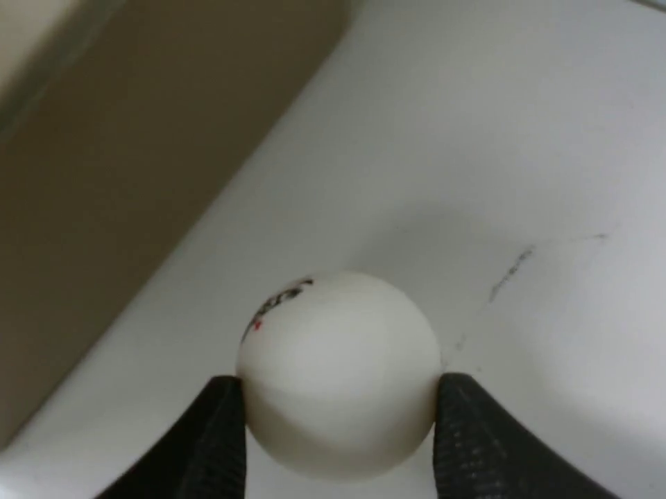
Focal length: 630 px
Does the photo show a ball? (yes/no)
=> yes
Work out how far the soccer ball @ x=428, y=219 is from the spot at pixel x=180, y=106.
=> I can't spot any soccer ball.
